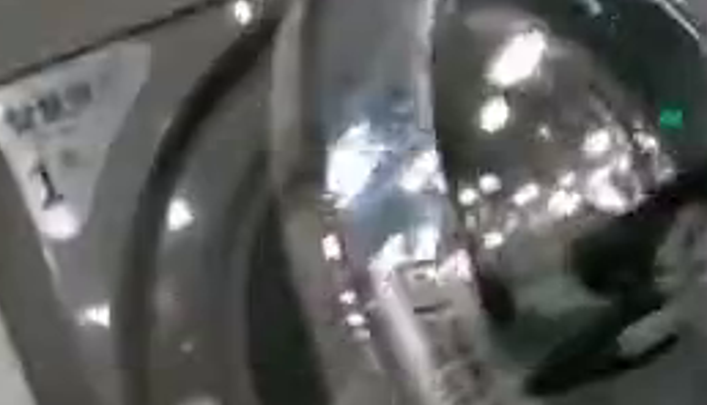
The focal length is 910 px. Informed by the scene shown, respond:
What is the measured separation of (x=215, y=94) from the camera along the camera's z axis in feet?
2.17

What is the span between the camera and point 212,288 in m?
0.62

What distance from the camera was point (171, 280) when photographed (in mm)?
616

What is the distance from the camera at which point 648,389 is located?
676mm

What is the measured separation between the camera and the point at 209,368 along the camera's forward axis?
60.9 cm

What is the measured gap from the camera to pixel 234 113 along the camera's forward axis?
0.66 m

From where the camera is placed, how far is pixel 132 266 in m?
0.61

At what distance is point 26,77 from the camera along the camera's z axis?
629 mm
